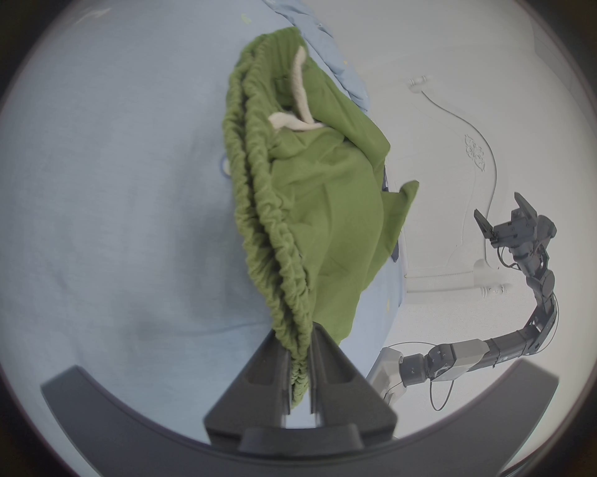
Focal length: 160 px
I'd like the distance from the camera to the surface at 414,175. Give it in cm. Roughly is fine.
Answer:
Somewhere near 74 centimeters.
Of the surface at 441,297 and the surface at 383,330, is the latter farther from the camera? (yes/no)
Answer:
no
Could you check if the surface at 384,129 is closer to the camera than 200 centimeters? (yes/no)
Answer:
yes
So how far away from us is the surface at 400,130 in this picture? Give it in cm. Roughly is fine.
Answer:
About 78 centimeters from the camera.
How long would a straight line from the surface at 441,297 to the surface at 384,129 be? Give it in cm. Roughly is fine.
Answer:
Looks like 104 centimeters.
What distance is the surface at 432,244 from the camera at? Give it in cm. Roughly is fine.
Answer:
Estimated at 65 centimeters.
